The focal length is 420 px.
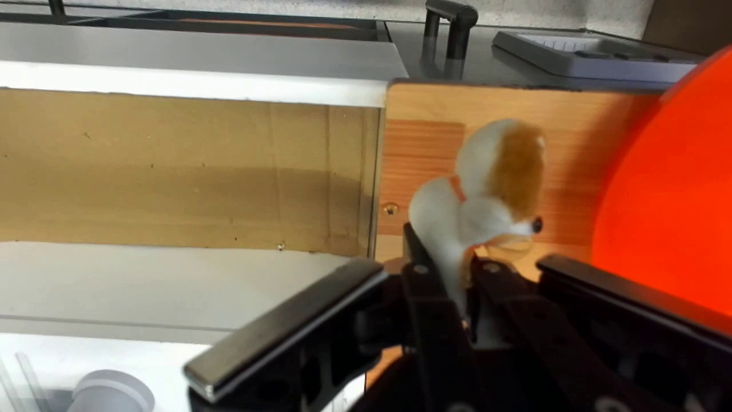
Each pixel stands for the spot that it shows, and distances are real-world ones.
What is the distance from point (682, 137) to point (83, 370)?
1.100 ft

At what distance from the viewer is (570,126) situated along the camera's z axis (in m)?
0.188

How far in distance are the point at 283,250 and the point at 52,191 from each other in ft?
0.568

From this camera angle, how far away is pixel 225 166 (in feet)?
0.984

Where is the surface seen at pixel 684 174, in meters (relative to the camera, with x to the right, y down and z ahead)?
(0.130, -0.013, 0.172)

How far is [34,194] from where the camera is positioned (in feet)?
1.023

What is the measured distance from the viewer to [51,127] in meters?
0.287

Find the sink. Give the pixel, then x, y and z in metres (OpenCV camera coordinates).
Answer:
(200, 77), at (-0.071, -0.056, 0.182)

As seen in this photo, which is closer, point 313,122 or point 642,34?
point 313,122

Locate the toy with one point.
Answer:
[492, 177]

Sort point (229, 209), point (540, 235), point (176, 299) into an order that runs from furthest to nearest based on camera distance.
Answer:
point (229, 209) → point (176, 299) → point (540, 235)

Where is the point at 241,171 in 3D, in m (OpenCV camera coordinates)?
(-0.090, -0.025, 0.302)

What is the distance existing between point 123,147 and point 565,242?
28.9cm

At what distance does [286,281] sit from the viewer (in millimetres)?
301

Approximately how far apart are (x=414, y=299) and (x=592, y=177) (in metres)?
0.139

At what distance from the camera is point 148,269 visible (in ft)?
0.991

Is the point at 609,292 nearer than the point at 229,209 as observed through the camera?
Yes

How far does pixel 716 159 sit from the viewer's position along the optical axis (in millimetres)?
167

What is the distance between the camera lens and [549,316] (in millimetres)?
97
